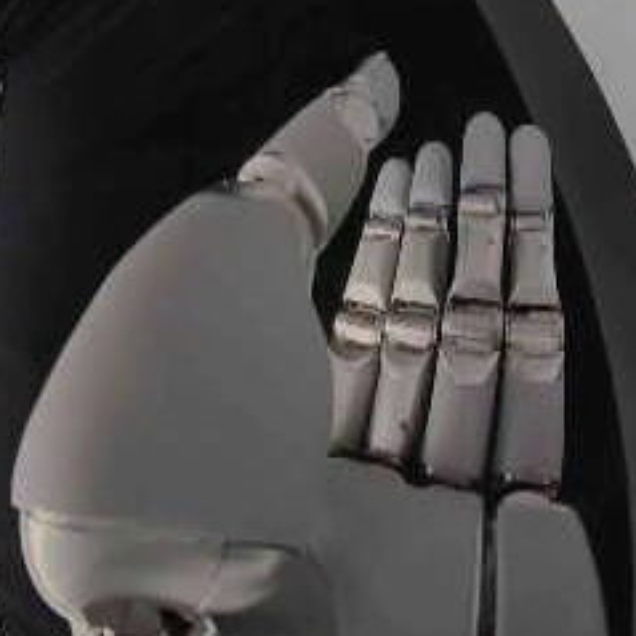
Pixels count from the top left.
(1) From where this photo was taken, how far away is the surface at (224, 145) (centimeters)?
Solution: 71.5cm.
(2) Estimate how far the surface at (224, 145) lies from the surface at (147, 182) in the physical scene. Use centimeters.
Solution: 22.0cm.
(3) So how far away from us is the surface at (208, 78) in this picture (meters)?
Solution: 0.741m.
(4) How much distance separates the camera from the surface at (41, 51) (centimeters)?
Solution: 101.7cm.
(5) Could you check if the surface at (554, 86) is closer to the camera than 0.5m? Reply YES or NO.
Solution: YES.
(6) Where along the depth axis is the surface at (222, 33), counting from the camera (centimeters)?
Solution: 74.2cm.
